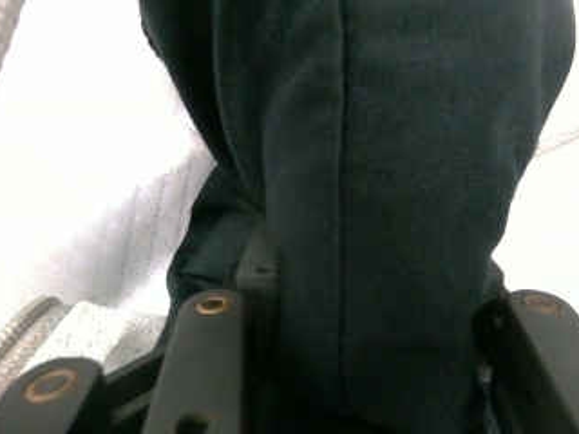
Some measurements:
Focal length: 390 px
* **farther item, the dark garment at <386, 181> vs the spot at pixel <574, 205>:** spot at pixel <574, 205>
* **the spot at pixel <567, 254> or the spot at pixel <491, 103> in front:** spot at pixel <491, 103>
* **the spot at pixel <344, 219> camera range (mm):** 69
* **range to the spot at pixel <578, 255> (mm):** 143
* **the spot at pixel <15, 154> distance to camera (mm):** 119
